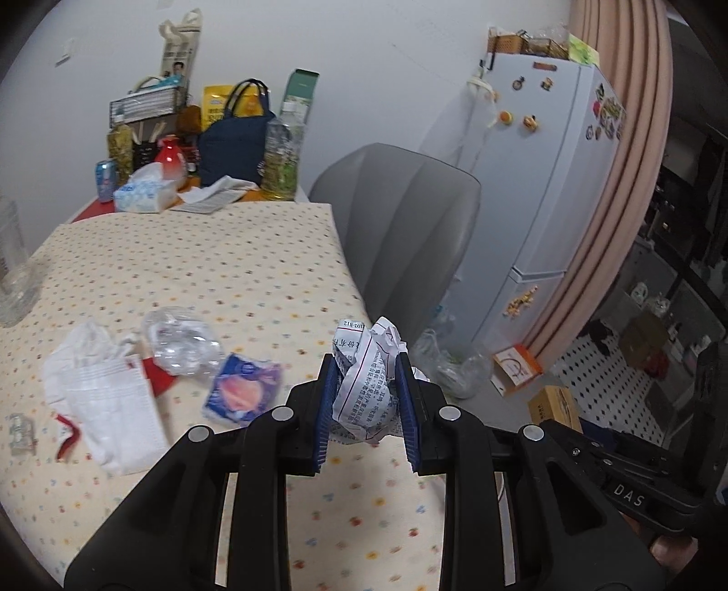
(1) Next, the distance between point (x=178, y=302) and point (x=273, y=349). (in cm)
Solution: 14.6
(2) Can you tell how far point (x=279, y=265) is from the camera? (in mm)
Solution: 400
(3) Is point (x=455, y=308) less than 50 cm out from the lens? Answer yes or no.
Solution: no
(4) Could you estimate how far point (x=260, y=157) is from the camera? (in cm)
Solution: 59.7
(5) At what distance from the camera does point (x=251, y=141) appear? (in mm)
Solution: 566
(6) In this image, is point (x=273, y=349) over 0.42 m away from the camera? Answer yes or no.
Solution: no
